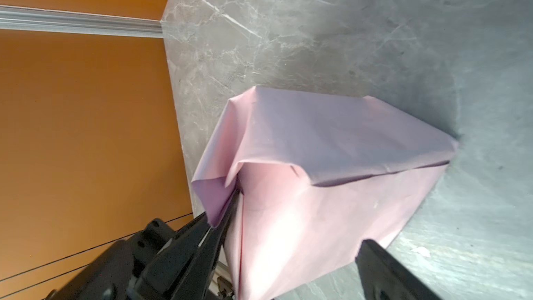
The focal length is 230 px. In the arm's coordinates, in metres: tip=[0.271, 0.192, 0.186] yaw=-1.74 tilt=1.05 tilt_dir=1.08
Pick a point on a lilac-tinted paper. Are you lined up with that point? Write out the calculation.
Lilac-tinted paper: pixel (338, 164)
Where the gripper would land if lowered straight down: (345, 202)
Gap right in the image ≈ -0.002 m
Gap up in the image ≈ 0.021 m
Image right, in the arm's axes = (cos(yaw), sin(yaw)) = (cos(-1.74), sin(-1.74)) = (-0.168, -0.986)
Image up, in the arm's axes = (-sin(yaw), cos(yaw)) = (0.986, -0.168)
Move = gap right · image right + gap up · image up = -0.002 · (-0.168, -0.986) + 0.021 · (0.986, -0.168) = (0.021, -0.002) m
Target = tip + move = (0.271, 0.192) + (0.021, -0.002) = (0.292, 0.190) m
Length of the move = √(0.021² + (-0.002)²) = 0.021 m
Lined up (within 0.02 m)? 0.021 ≥ 0.02, so no
